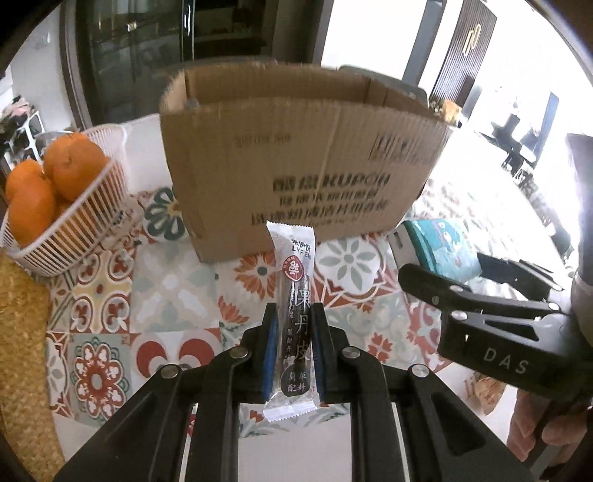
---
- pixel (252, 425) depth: 14 cm
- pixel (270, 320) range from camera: 10 cm
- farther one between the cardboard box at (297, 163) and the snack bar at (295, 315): the cardboard box
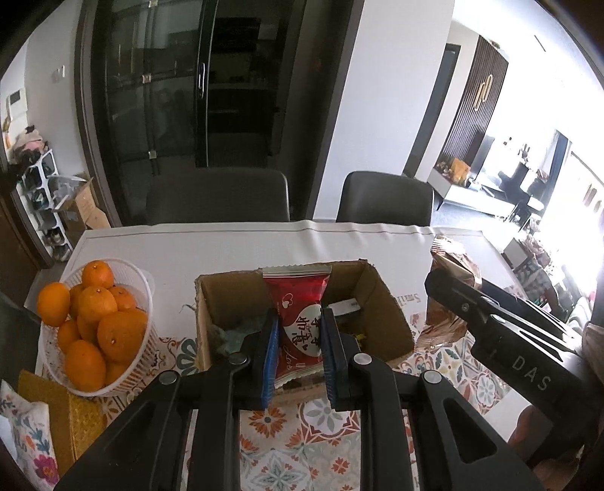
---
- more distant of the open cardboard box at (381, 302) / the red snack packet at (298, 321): the open cardboard box
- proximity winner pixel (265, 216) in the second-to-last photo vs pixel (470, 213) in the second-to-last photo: pixel (265, 216) in the second-to-last photo
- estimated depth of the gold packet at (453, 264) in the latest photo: 12 cm
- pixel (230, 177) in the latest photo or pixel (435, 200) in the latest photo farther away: pixel (435, 200) in the latest photo
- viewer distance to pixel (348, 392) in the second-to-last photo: 6 cm
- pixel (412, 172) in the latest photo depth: 278 cm
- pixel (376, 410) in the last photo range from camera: 5 cm
